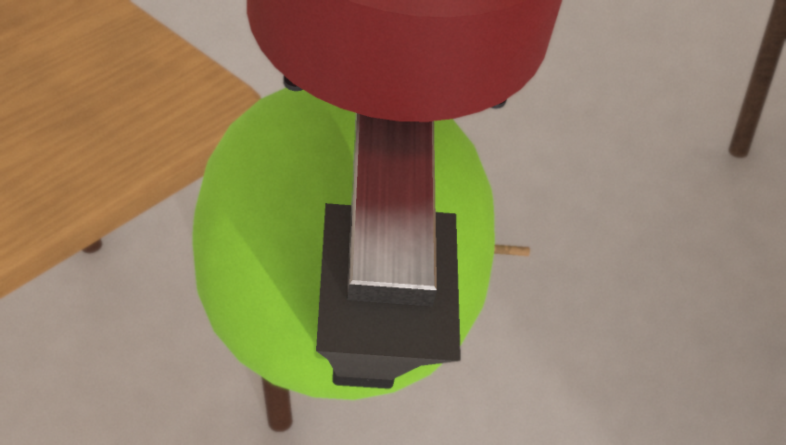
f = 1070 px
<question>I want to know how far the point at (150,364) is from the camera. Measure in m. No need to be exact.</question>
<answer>roughly 1.3 m</answer>
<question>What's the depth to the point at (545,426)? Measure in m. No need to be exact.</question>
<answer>roughly 1.2 m</answer>
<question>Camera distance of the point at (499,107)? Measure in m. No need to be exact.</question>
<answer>roughly 0.2 m</answer>
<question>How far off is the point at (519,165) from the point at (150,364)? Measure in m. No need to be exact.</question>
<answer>roughly 0.6 m</answer>
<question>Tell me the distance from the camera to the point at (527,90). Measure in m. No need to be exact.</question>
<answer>roughly 1.6 m</answer>
